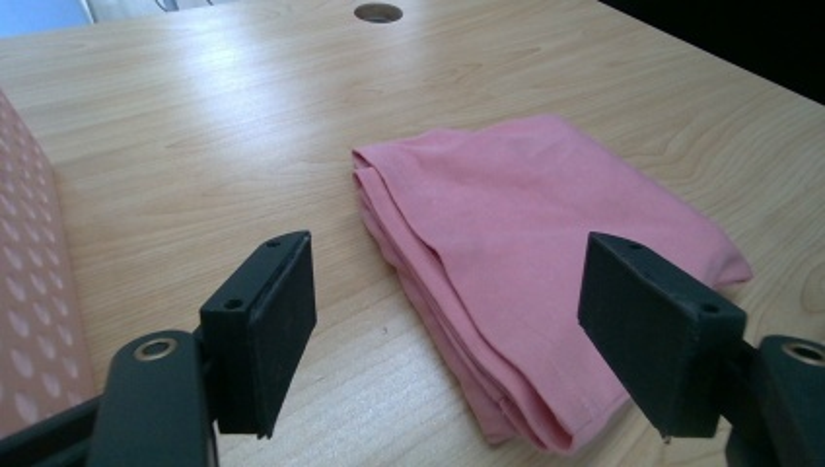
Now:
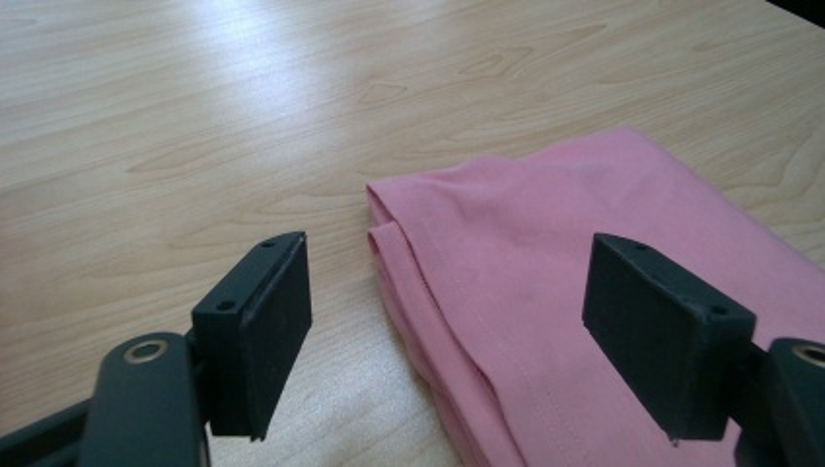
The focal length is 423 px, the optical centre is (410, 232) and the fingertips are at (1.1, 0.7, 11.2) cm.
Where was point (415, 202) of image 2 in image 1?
[390, 158]
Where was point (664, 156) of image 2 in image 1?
[579, 134]
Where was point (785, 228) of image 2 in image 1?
[665, 181]
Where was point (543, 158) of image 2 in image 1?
[485, 133]
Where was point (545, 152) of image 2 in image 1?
[487, 130]
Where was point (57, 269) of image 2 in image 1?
[119, 209]
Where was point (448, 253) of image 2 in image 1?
[418, 195]
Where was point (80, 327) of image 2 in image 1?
[140, 245]
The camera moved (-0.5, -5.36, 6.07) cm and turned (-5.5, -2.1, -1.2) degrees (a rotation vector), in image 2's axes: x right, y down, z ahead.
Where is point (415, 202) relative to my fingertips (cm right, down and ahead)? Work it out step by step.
In image 1: (390, 158)
Lens distortion: small
Corrected for the turn = (390, 158) rotated by (5.5, 2.1, 1.2) degrees = (407, 115)
Disparity in y = 115 - 202 = -87 px
Pixels from centre = 115 - 232 = -117 px
Depth = (focal length * move down - pixels from centre * move ahead) / disparity = (423 * (-5.36) - (-117) * 6.07) / (-87) = (-2267.28 - (-710.19)) / (-87) = -1557.09 / (-87) = 17.9 cm
Right of the camera = (x - centre x) * depth / focal length = (415 - 410) * 17.9 / 423 = 0.2 cm
Down from the camera = (y - centre y) * depth / focal length = (202 - 232) * 17.9 / 423 = -1.3 cm
From the fingertips = (right, down, depth) - fingertips = (0.2, -1.3, 17.9) - (1.1, 0.7, 11.2) = (-0.9, -2.0, 6.7) cm
Would closing now pinch that exact spot? no
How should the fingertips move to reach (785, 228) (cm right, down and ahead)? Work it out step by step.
In image 1: (665, 181)
Lens distortion: small
Corrected for the turn = (665, 181) rotated by (5.5, 2.1, 1.2) degrees = (692, 143)
Disparity in x = 692 - 785 = -93 px
Pixels from centre = 692 - 410 = 282 px
Depth = (focal length * move right - pixels from centre * move ahead) / disparity = (423 * (-0.5) - 282 * 6.07) / (-93) = (-211.5 - 1711.74) / (-93) = -1923.24 / (-93) = 20.7 cm
Right of the camera ~ 18.6 cm
Down from the camera ~ -0.2 cm
From the fingertips = (right, down, depth) - fingertips = (18.6, -0.2, 20.7) - (1.1, 0.7, 11.2) = (17.5, -0.9, 9.5) cm
Would closing now pinch that exact spot? no
